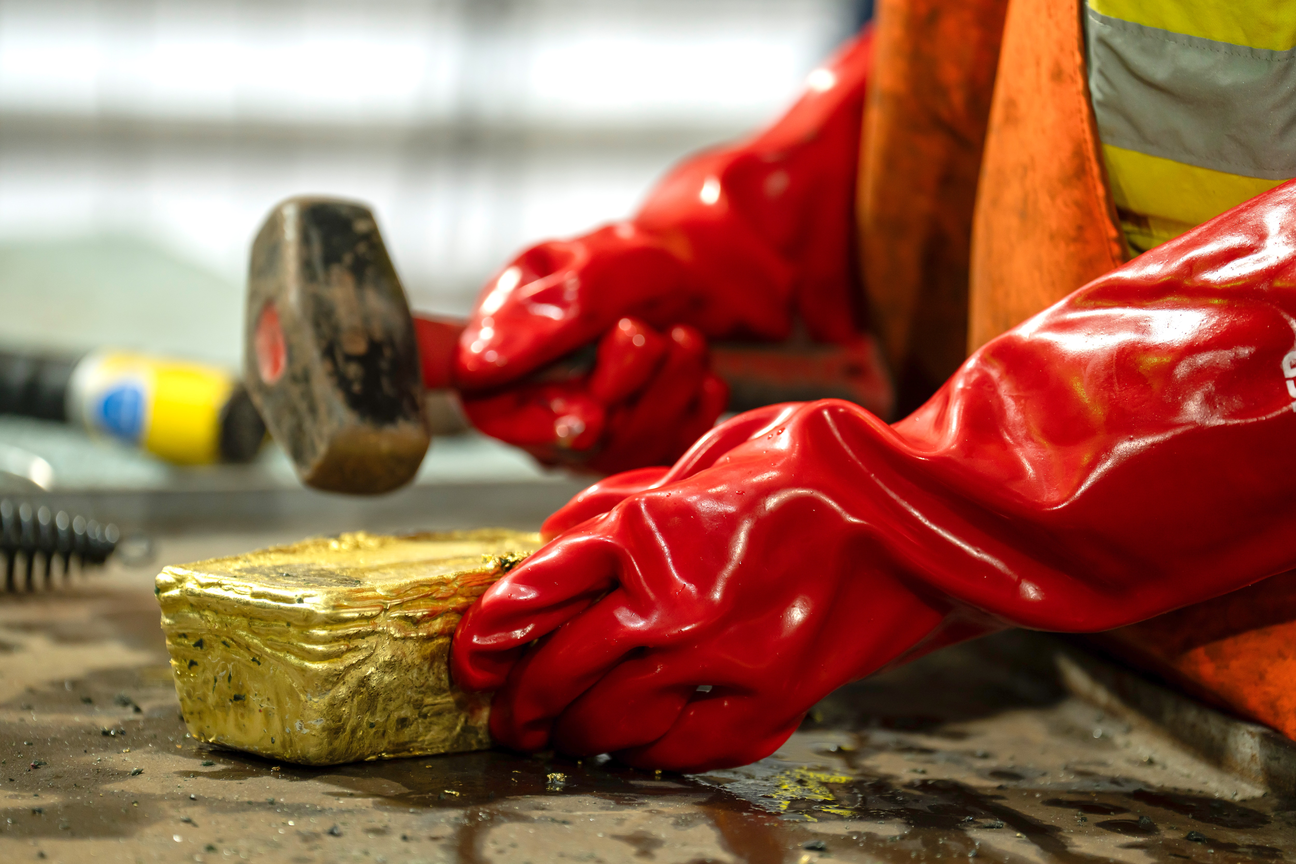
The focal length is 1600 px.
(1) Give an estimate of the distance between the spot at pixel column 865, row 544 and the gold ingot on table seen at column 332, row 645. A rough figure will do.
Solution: Somewhere around 17 cm.
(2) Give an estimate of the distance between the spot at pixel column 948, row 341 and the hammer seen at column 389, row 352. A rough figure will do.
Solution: Somewhere around 31 cm.
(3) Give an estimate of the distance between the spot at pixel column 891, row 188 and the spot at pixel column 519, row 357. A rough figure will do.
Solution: Somewhere around 22 cm.
